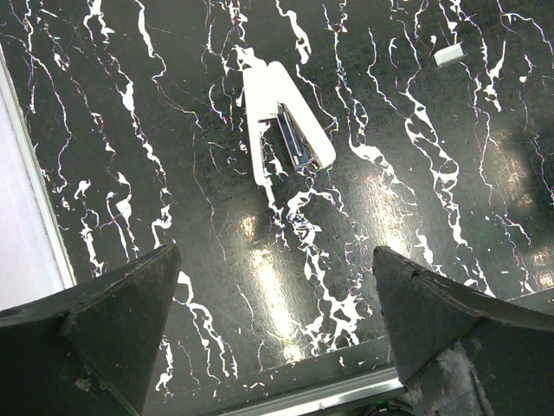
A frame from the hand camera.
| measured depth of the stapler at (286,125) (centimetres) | 30.5 |
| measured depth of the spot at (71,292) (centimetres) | 9.1 |
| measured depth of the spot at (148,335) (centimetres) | 11.7 |
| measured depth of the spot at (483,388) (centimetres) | 7.1 |
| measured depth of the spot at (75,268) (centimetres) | 34.3 |
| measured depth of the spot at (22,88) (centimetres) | 33.9 |
